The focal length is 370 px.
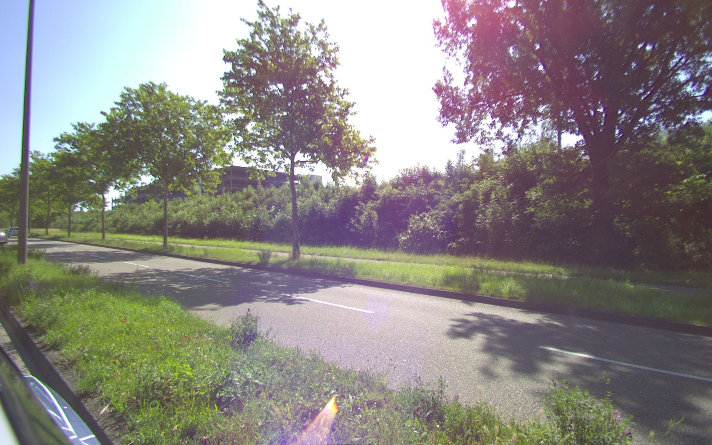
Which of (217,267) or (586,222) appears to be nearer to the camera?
(217,267)

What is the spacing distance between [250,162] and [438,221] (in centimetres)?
1298

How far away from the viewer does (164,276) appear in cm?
1252

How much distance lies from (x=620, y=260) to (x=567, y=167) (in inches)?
201

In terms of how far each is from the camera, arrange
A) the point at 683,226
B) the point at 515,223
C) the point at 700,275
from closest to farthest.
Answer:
the point at 700,275
the point at 683,226
the point at 515,223

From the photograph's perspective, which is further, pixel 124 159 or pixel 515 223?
pixel 124 159

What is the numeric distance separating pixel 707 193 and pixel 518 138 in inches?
300

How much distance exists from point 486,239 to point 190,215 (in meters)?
40.0

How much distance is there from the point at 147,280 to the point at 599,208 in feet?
60.4

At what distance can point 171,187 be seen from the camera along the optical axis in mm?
25424

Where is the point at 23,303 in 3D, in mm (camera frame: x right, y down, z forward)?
(-5187, 1264, 5868)

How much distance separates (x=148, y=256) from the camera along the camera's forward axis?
22194 millimetres

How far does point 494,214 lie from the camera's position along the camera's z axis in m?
22.2

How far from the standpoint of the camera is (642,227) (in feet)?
53.5

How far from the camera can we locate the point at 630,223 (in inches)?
635

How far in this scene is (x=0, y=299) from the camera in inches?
271

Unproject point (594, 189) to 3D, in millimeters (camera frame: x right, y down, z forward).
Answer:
(10590, -1324, 16053)

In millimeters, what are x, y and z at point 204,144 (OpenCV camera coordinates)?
(-11486, -5828, 29032)

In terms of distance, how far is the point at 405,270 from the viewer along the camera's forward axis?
40.3 ft

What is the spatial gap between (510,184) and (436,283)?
17.9 meters

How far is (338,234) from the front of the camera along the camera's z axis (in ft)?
99.6

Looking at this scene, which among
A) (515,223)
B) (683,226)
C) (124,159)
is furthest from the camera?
(124,159)

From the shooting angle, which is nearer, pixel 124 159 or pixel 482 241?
pixel 482 241
